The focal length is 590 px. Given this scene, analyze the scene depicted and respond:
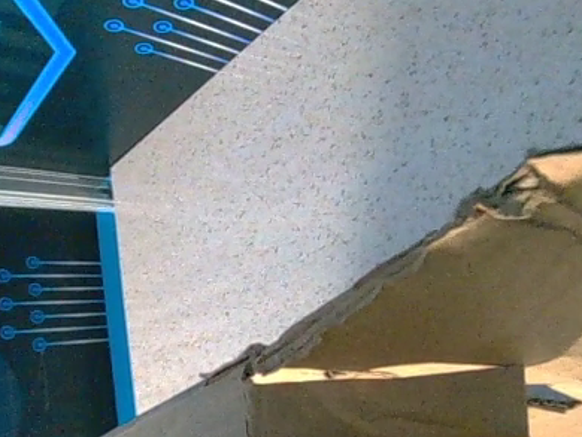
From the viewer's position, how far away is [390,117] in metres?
0.443

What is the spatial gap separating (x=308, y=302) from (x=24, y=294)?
0.438 m

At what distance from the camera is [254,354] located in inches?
4.06

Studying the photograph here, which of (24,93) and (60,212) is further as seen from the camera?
(60,212)

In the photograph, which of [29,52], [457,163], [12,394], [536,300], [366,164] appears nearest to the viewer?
[536,300]

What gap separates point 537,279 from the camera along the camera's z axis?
8.7 centimetres

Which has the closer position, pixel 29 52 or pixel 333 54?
pixel 333 54

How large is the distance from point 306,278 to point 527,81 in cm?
22.7

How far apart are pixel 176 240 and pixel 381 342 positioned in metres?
0.580

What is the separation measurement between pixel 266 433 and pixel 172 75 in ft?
1.835

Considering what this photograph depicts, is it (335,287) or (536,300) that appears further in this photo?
(335,287)

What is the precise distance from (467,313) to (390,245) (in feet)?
1.130

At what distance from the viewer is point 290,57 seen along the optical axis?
1.738 ft

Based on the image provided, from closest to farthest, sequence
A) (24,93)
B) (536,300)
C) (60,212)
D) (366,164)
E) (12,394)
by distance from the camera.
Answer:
1. (536,300)
2. (366,164)
3. (24,93)
4. (12,394)
5. (60,212)

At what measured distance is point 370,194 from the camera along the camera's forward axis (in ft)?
1.479

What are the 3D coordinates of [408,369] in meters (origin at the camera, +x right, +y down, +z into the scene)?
(0.020, 0.026, 0.101)

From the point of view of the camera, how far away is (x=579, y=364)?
0.375 ft

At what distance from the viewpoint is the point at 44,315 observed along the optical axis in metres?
0.745

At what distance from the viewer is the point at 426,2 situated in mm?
425

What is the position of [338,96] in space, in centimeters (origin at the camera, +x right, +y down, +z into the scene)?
(3.7, -9.8, 48.4)

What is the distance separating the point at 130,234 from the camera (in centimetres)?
74.3

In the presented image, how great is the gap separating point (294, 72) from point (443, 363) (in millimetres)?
450

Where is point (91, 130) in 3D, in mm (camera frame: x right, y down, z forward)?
(-238, -105, 694)
